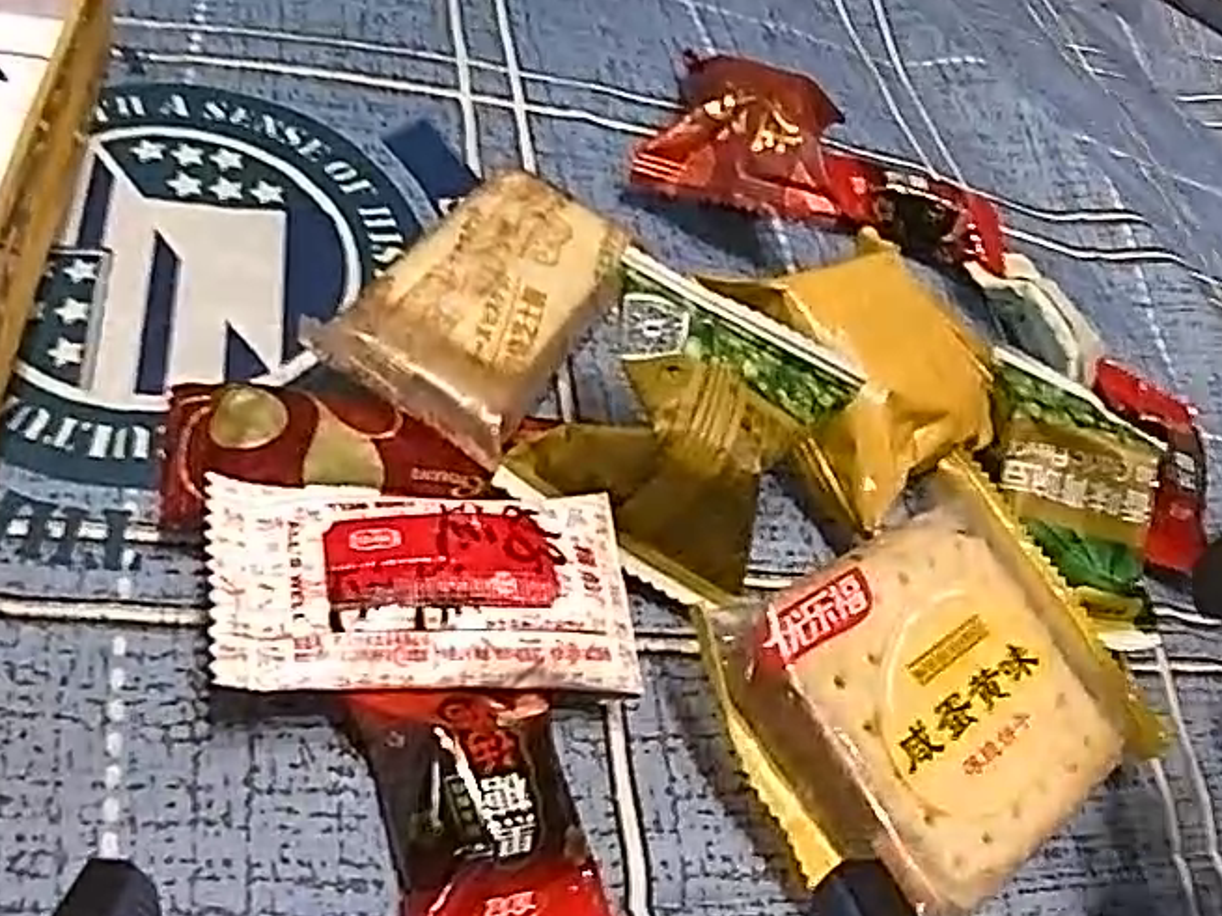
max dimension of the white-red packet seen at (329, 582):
7.0 cm.
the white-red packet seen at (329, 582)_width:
3.2 cm.
